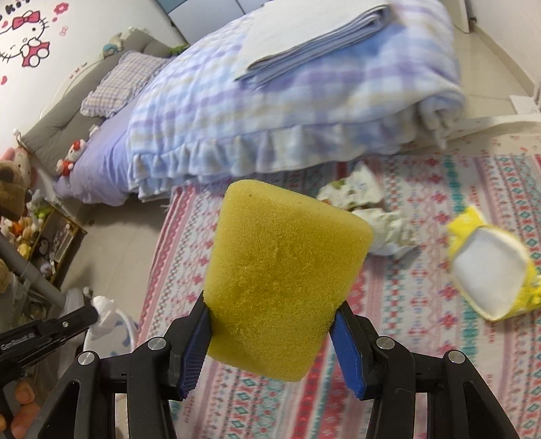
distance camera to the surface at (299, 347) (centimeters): 8.8
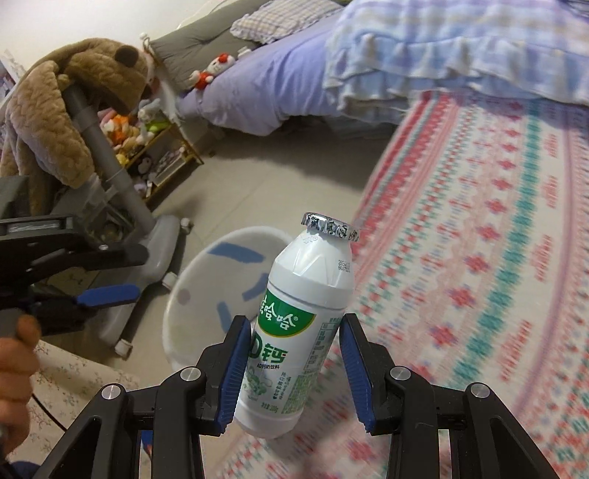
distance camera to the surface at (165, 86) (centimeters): 137.9
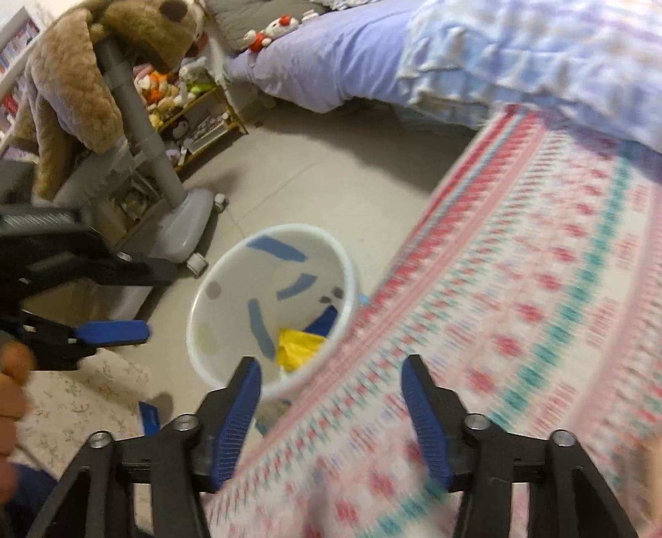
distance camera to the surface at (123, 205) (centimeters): 131.1
